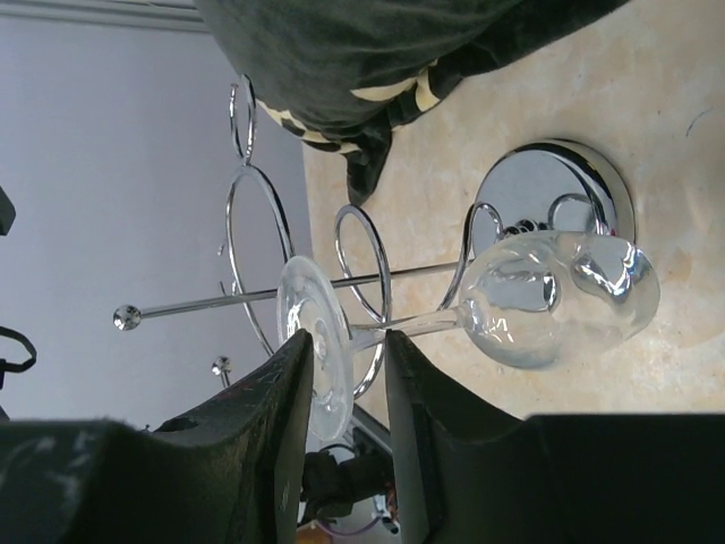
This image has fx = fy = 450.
Measured from the camera, the point at (263, 355) is 926 millimeters away.
The distance between the lens and the point at (269, 74) is 431 millimeters.
Measured from the camera, the point at (214, 428) is 70 millimeters away.
The point at (519, 210) sits 351 millimeters from the camera.
In terms of distance to the camera, between the point at (272, 153) and the point at (104, 183) the larger belongs to the point at (272, 153).
